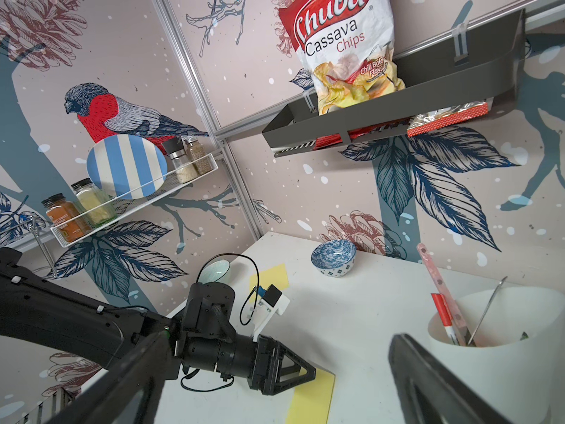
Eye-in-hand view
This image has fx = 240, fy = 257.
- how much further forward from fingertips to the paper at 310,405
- roughly 150 mm
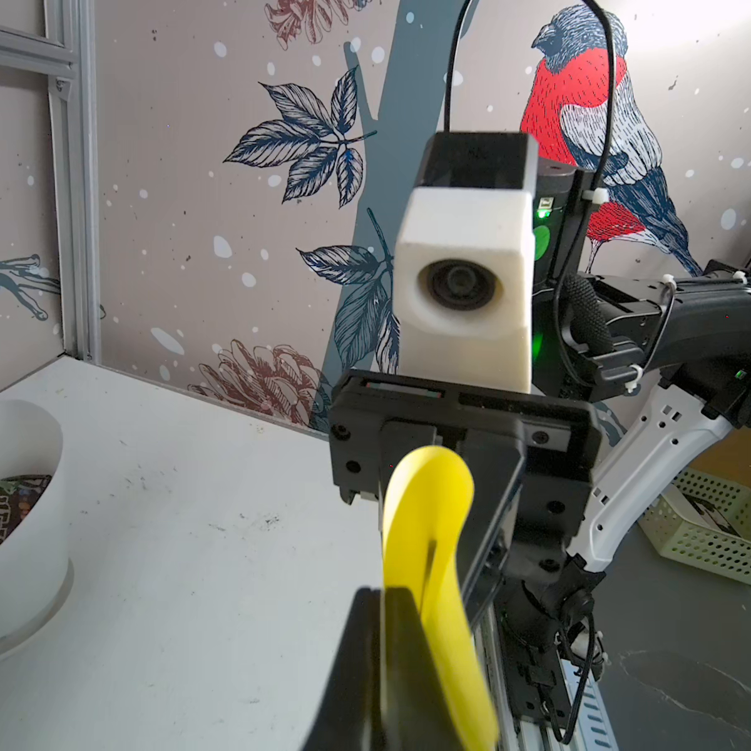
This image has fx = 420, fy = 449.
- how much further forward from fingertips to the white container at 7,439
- roughly 242 mm
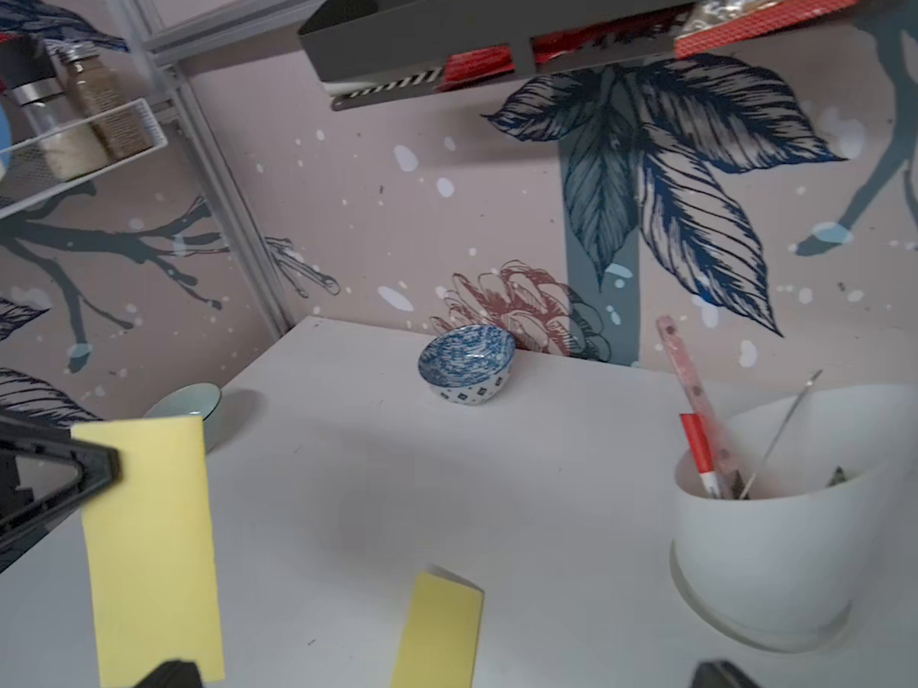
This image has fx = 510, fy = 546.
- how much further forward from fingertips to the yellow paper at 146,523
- roughly 123 mm
